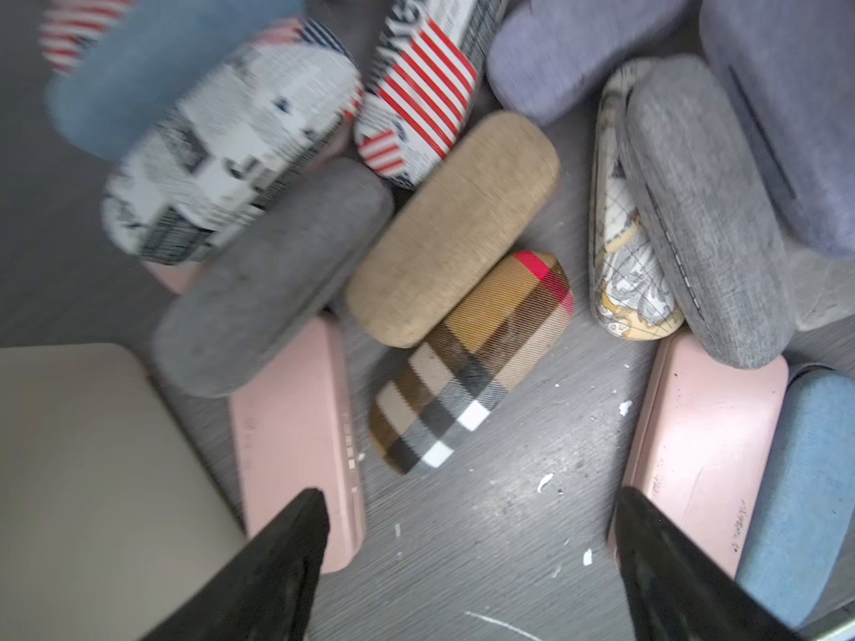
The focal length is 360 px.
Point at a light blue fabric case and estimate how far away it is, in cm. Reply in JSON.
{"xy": [810, 487], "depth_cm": 22.5}
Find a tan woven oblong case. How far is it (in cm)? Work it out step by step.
Position in the image: (452, 227)
Edges: (368, 333), (539, 130)
Span in the image = √((539 − 368)² + (333 − 130)²) = 265 px
Actual span ≈ 15.3 cm
Depth = focal length × actual span / span in the image = 360 × 15.3 / 265 = 20.8 cm
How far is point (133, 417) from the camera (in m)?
0.230
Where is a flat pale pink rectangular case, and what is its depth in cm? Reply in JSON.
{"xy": [297, 444], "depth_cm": 22.5}
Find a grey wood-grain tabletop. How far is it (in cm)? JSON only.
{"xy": [517, 533], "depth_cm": 25.9}
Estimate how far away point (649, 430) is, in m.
0.237
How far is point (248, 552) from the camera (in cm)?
7.0
